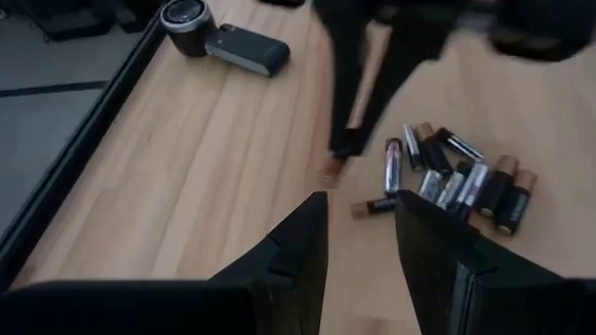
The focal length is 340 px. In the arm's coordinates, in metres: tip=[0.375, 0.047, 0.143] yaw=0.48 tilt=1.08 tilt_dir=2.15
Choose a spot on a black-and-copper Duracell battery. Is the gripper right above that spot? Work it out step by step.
Black-and-copper Duracell battery: at (516, 201)
Going straight down, the gripper lands at: (385, 324)
Gap right in the picture ≈ 0.095 m
Gap up in the picture ≈ 0.066 m
Picture right, in the arm's axes = (cos(yaw), sin(yaw)) = (cos(0.48), sin(0.48)) = (0.887, 0.462)
Picture up, in the arm's axes = (-sin(yaw), cos(yaw)) = (-0.462, 0.887)
Move = gap right × picture right + gap up × picture up = 0.095 × (0.887, 0.462) + 0.066 × (-0.462, 0.887) = (0.054, 0.102) m
Goal = tip + move = (0.375, 0.047) + (0.054, 0.102) = (0.429, 0.149) m
Distance to move = √(0.054² + 0.102²) = 0.115 m
Lined up (within 0.02 m)? 0.115 ≥ 0.02, so no
